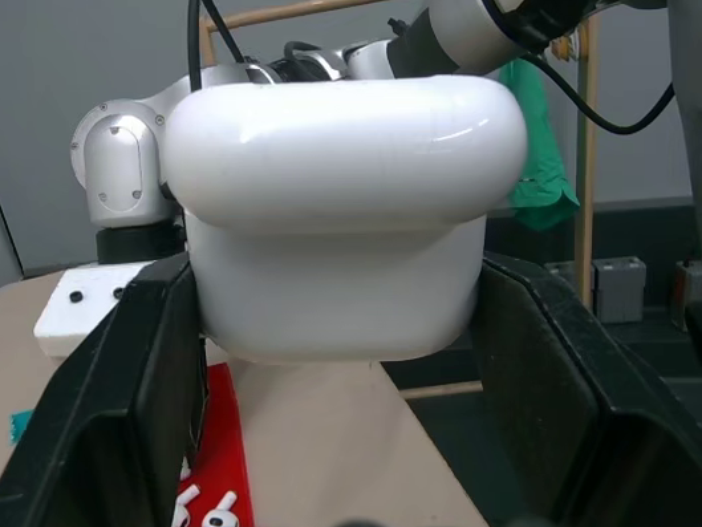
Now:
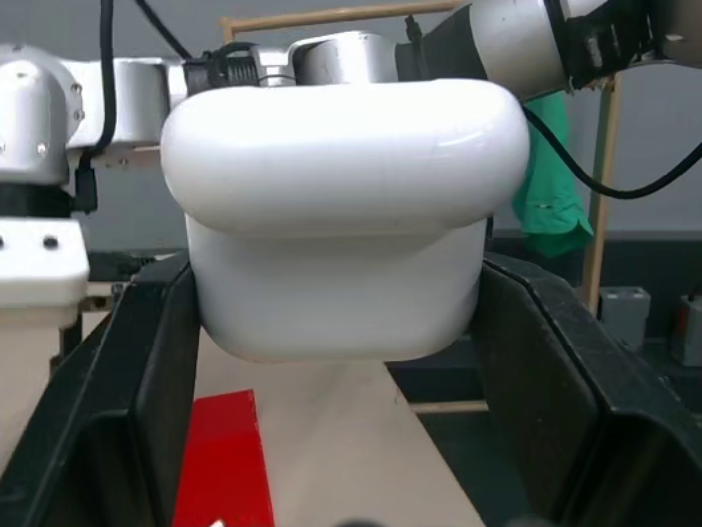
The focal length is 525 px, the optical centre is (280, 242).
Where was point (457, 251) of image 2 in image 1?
on the gripper
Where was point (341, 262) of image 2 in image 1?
moved
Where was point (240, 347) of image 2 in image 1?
on the gripper
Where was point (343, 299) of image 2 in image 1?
moved
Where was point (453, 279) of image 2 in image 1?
on the gripper
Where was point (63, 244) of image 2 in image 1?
moved
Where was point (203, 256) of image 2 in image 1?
on the gripper
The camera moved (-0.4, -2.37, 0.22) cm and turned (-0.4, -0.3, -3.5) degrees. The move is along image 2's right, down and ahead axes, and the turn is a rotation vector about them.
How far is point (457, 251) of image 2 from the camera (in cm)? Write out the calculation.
In image 1: it moves with the camera, so can't triangulate
Estimated depth ~ 8.3 cm
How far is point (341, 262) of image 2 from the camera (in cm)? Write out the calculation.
In image 1: it moved, so can't triangulate
Estimated depth ~ 8.6 cm
